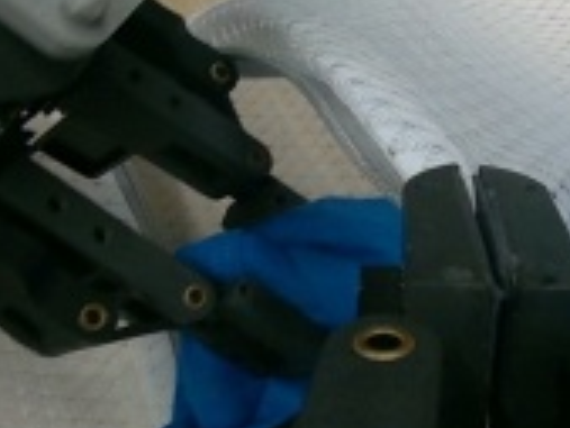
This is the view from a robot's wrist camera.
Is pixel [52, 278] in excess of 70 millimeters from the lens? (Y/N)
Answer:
Y
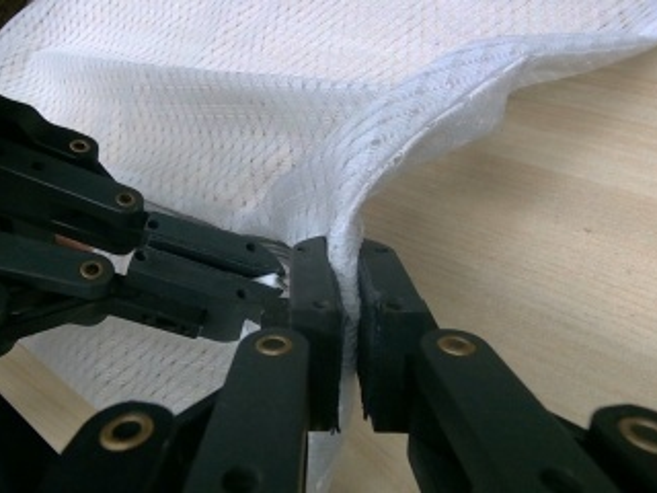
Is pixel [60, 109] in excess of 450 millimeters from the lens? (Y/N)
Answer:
N
